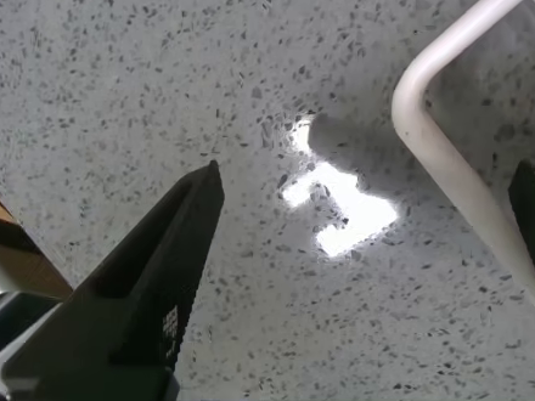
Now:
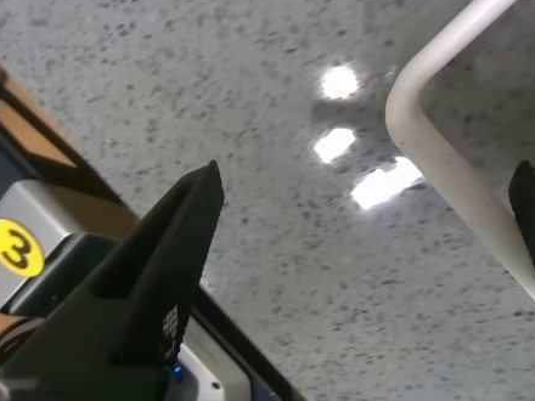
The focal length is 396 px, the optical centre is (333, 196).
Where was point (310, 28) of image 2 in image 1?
[220, 138]
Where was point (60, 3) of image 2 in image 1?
[9, 95]
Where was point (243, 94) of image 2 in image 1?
[165, 184]
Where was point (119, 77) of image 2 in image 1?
[58, 160]
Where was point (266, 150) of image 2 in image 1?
hidden
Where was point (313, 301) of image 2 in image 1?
[225, 369]
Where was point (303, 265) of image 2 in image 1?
[216, 335]
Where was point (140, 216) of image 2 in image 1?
[70, 283]
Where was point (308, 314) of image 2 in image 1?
[221, 380]
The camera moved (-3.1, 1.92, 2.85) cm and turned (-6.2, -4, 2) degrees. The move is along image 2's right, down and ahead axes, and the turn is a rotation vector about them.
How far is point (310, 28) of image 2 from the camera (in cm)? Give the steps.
Same point in image 1: (220, 138)
Lens distortion: small
Without the rotation = (220, 138) rotated by (6.2, 4, -2) degrees = (245, 98)
Disparity in y = 98 - 28 = 70 px
Pixels from centre = 98 - 196 = -98 px
Depth = (focal length * move down - pixels from centre * move ahead) / disparity = (396 * 1.92 - (-98) * 2.85) / 70 = (760.32 - (-279.3)) / 70 = 1039.62 / 70 = 14.9 cm
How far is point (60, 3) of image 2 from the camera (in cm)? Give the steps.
Same point in image 1: (9, 95)
Lens distortion: too large to triangulate
Estimated depth: about 17.7 cm
